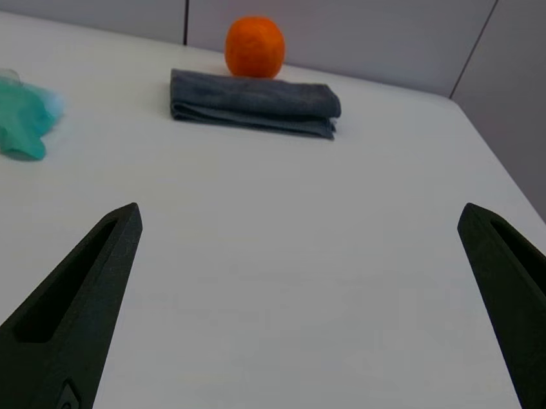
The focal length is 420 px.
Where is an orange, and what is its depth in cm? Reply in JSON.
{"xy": [254, 42], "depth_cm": 47.6}
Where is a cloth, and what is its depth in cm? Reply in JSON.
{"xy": [246, 102], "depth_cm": 42.9}
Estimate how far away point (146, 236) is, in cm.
28.5
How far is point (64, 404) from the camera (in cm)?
7.7
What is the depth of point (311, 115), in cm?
44.8
